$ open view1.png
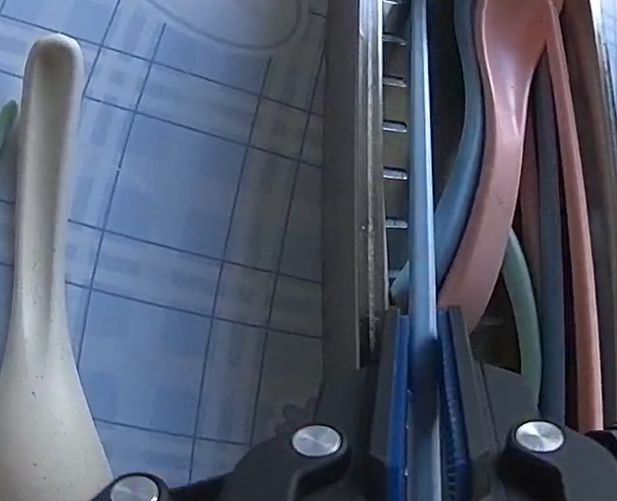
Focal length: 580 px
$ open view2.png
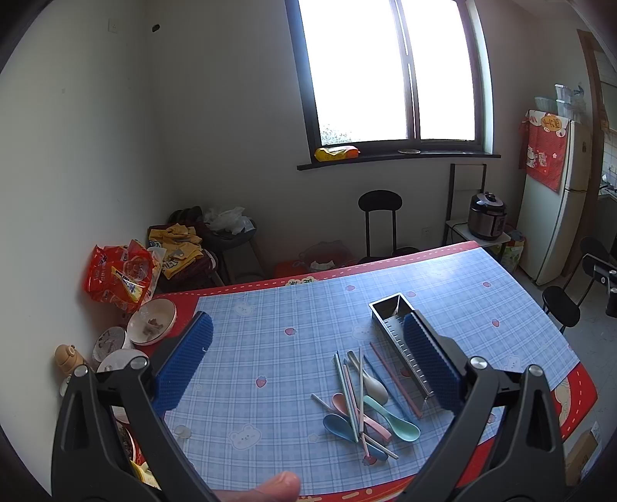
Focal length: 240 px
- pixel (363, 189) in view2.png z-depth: 139.4 cm
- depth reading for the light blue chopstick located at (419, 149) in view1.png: 14.5 cm
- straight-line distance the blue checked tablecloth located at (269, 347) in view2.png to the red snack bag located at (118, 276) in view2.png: 51.9 cm
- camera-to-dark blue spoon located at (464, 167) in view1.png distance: 16.9 cm
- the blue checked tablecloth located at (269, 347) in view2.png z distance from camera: 55.3 cm
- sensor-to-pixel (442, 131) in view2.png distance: 137.4 cm
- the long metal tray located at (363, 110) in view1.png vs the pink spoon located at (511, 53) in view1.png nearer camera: the long metal tray
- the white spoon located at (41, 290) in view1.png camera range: 13.9 cm
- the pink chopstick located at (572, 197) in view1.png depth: 17.2 cm
